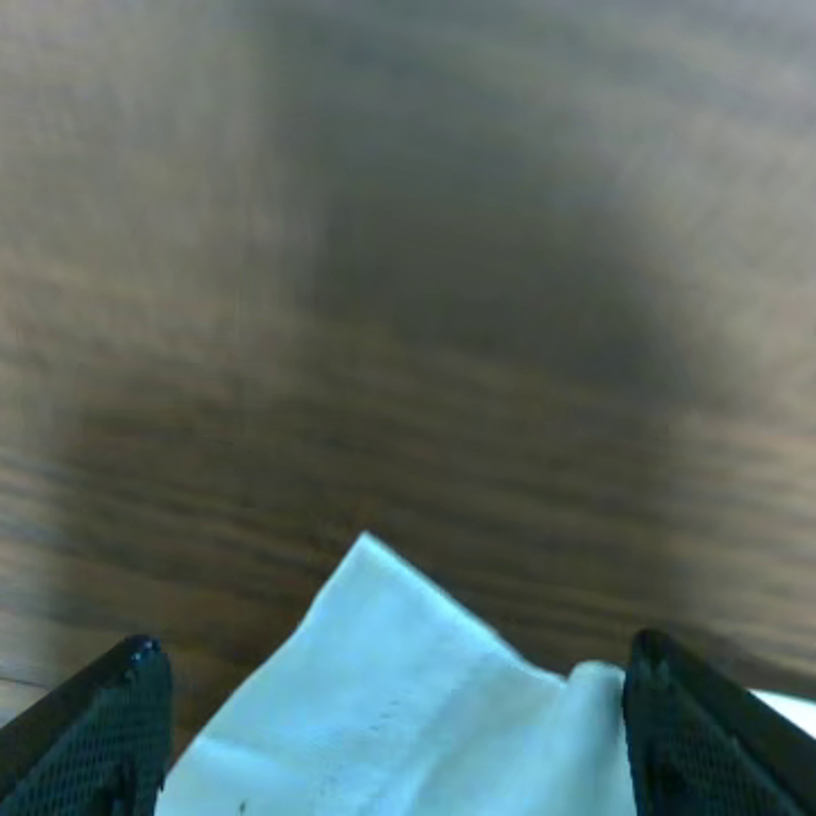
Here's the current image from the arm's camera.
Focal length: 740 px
<question>Across and up/down, how far is the white cloth @ column 395, row 717 from where the TCP is pointing (inches)?</question>
<answer>right: 0.1 and down: 0.7</answer>
<question>At what distance from the camera does the white cloth @ column 395, row 717 appear (inches)? Digits only.</question>
<answer>4.3</answer>
